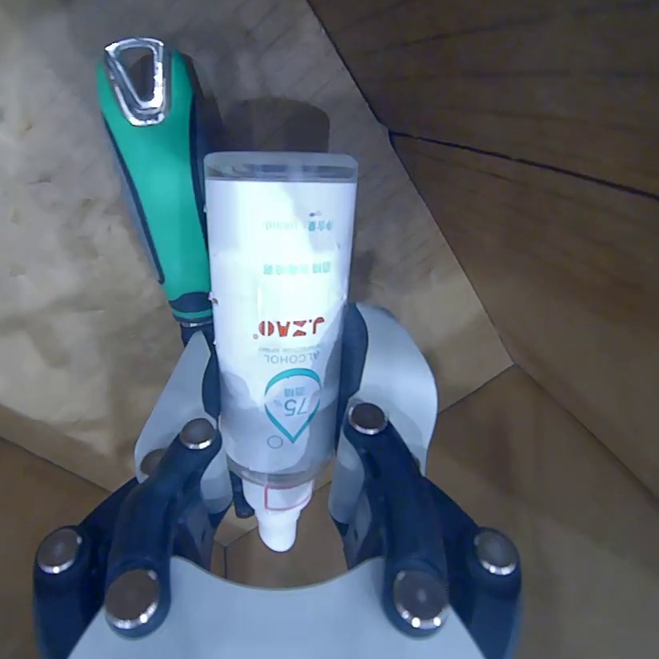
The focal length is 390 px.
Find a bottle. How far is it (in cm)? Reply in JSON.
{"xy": [280, 213], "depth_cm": 9.3}
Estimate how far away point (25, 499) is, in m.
0.175
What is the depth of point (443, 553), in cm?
6.2
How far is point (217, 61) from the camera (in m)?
0.125
